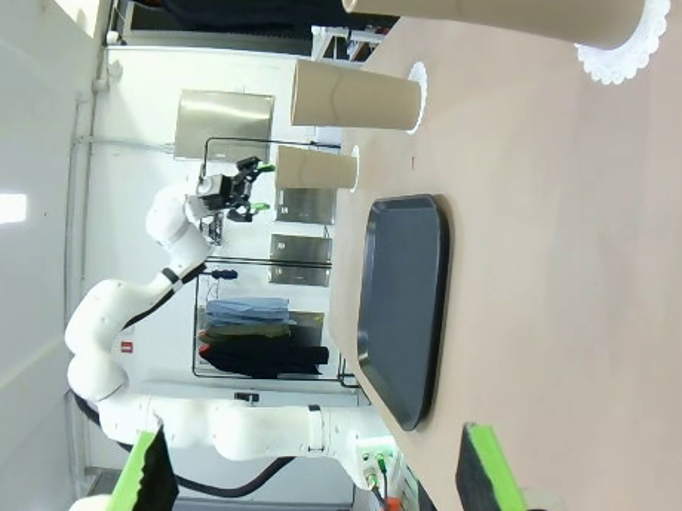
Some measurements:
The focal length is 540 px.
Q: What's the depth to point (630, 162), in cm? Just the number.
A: 26.4
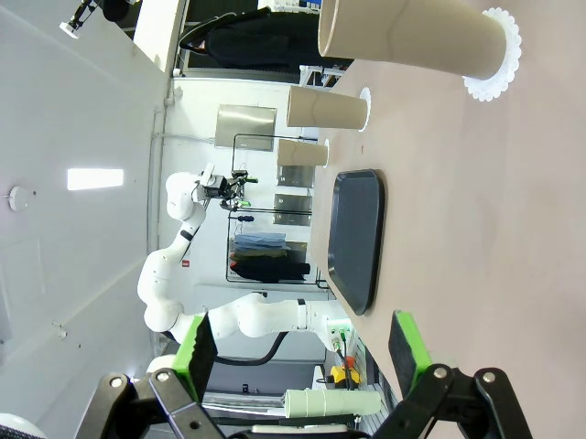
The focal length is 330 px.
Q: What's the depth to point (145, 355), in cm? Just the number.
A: 387.5
